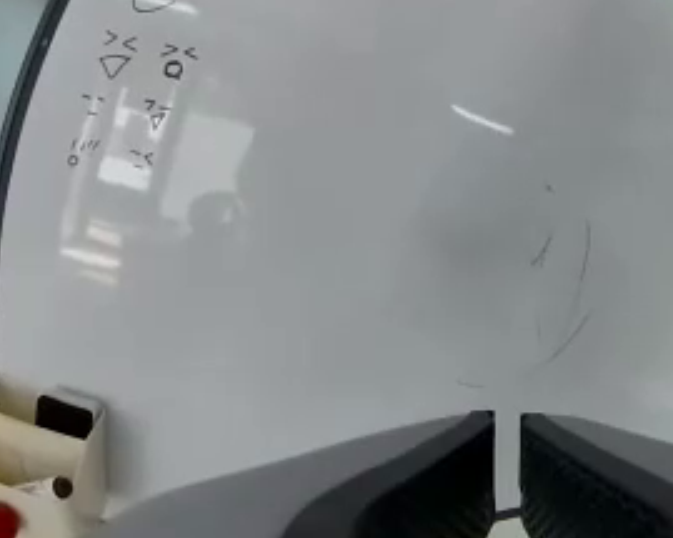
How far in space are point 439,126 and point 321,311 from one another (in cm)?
20.6

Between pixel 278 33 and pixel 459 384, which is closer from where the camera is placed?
pixel 278 33

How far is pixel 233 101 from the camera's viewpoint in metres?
0.315

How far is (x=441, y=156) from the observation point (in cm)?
34.5

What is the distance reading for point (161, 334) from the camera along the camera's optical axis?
1.136 feet

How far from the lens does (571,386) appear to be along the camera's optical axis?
427 mm

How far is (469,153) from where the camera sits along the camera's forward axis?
0.347 m

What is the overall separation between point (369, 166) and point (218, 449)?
301 mm

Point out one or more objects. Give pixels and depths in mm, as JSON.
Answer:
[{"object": "whiteboard", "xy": [396, 186], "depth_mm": 346}]

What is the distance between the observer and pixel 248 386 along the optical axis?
36.5 centimetres

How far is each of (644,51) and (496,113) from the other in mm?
282

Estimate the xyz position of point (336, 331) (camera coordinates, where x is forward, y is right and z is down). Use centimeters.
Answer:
(36.6, -0.1, 5.8)

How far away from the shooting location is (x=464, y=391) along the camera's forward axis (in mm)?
399

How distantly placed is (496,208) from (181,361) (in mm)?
333

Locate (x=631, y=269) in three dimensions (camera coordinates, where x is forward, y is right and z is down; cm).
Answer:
(40.9, 39.7, 0.7)

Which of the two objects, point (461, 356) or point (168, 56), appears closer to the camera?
point (168, 56)

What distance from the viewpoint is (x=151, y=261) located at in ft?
1.094
